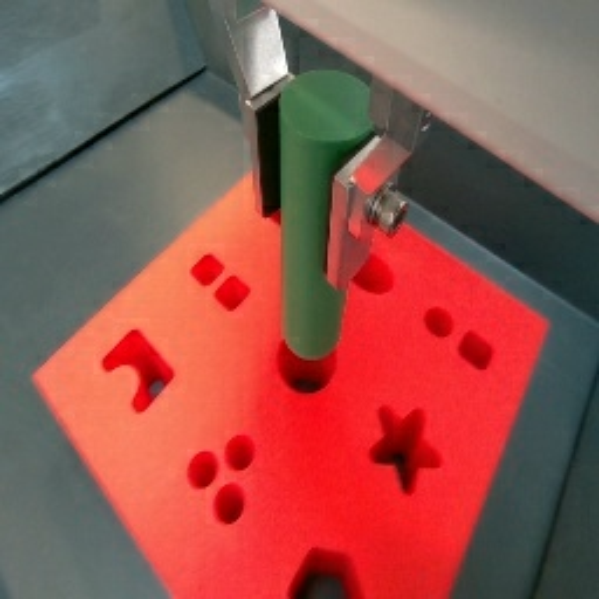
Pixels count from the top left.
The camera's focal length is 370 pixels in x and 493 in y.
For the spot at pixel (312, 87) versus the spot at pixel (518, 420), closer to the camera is the spot at pixel (312, 87).
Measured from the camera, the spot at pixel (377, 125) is 0.11 m away.
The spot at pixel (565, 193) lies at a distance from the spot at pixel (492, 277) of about 0.28 m.
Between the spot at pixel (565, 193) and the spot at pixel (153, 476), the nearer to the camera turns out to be the spot at pixel (565, 193).
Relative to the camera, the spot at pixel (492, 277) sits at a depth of 0.31 m.
